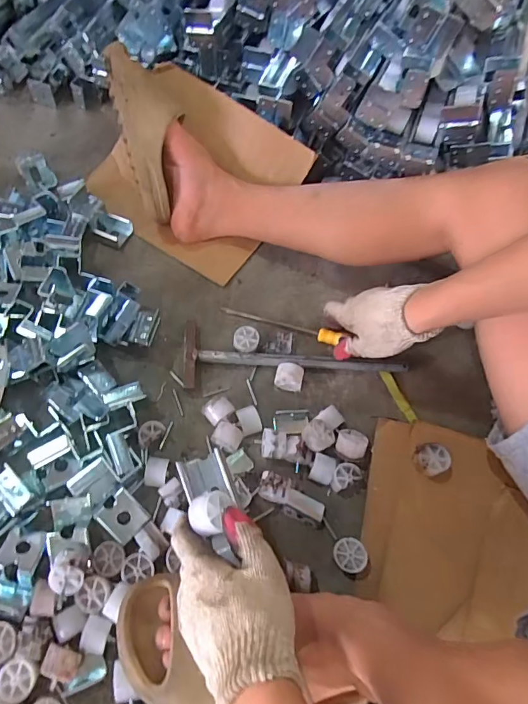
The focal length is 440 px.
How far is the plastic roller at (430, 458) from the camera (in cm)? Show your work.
Edge pixels: (414, 459), (452, 459)
True size across the view ≈ 4.5 cm
Size in the image = 452 - 414 = 38 px
Distance = focal length * true size / size in the image = 440 * 4.5 / 38 = 52.1 cm
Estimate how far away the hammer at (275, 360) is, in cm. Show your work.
Edge pixels: (185, 329), (405, 370)
True size across the view ≈ 30.8 cm
Size in the image = sqrt((405 - 185)^2 + (370 - 329)^2) = 224 px
Distance = focal length * true size / size in the image = 440 * 30.8 / 224 = 60.5 cm
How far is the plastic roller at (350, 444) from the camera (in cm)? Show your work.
Edge pixels: (335, 444), (368, 444)
True size across the view ≈ 4.2 cm
Size in the image = 368 - 335 = 33 px
Distance = focal length * true size / size in the image = 440 * 4.2 / 33 = 56.0 cm
